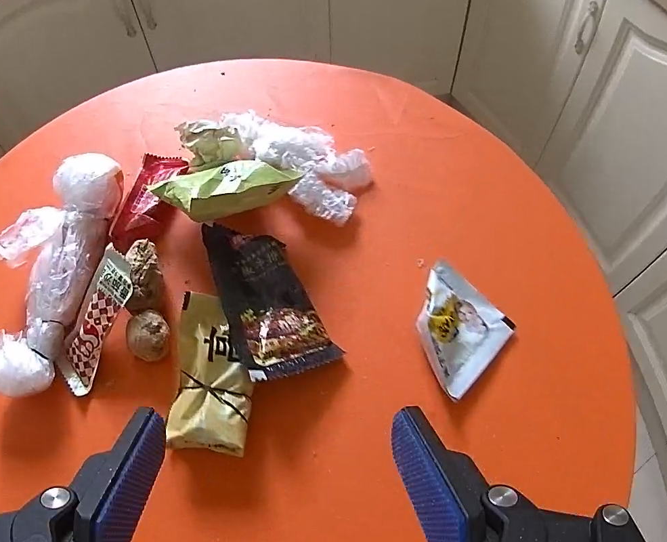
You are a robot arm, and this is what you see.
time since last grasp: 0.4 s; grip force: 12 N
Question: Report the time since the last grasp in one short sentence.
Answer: The time since the last grasp is 0.4 s.

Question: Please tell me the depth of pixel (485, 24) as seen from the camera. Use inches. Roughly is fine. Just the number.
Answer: 37

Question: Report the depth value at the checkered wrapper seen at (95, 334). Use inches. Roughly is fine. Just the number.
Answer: 7

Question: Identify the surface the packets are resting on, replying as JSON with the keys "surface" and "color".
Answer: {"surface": "table", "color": "orange"}

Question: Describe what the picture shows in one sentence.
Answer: Several food packets, crumpled clear plastic and a couple of brown lumpy items lie on a rounded orange tabletop, with pale cabinets behind it and two gripper fingers in the foreground.

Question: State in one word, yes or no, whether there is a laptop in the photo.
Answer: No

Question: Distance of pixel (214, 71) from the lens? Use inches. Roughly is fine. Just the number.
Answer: 13

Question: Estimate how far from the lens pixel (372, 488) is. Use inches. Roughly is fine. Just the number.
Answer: 7

